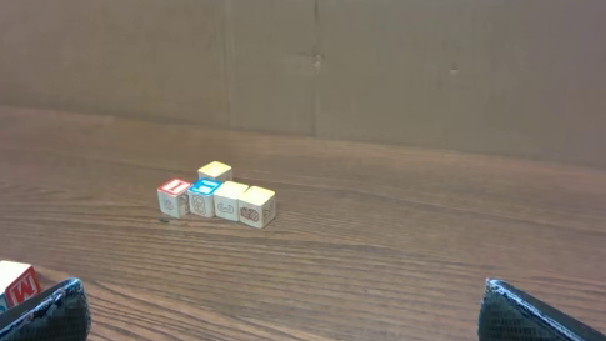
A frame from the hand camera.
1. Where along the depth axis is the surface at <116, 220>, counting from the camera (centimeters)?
about 44.3 centimeters
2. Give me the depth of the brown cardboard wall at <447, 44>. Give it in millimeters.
about 539 millimeters
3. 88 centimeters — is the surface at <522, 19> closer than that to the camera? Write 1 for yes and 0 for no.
1
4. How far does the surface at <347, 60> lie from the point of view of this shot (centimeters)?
about 58.3 centimeters
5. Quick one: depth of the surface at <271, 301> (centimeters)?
about 34.3 centimeters
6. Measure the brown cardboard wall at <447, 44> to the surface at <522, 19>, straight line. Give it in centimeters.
about 8.9 centimeters
